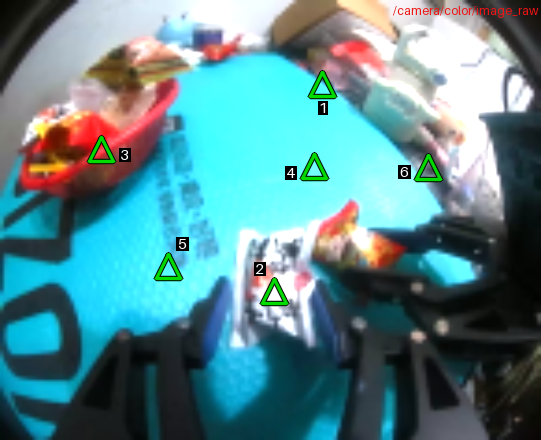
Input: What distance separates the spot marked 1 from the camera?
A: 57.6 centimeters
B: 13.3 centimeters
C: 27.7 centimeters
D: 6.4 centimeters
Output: C
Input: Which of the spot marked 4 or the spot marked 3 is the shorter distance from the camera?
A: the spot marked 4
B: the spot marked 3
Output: B
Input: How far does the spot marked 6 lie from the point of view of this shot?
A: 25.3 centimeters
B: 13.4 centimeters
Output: A
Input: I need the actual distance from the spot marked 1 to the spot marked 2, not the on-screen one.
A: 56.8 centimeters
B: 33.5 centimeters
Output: B
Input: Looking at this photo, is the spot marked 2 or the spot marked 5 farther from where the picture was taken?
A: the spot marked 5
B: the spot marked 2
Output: A
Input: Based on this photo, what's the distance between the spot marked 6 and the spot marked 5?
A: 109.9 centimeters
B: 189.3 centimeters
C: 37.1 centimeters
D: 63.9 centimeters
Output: C
